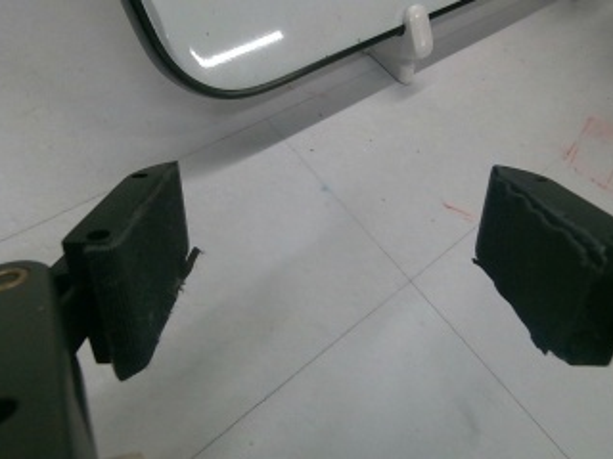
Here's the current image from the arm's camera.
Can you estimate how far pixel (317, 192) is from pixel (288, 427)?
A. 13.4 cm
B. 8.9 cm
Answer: B. 8.9 cm
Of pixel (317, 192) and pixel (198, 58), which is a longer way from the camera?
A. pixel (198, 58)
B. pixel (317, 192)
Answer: B. pixel (317, 192)
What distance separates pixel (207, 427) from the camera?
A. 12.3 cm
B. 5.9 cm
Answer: A. 12.3 cm
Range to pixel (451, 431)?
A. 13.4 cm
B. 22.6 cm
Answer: A. 13.4 cm
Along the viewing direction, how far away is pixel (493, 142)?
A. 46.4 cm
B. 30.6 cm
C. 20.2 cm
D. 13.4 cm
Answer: C. 20.2 cm
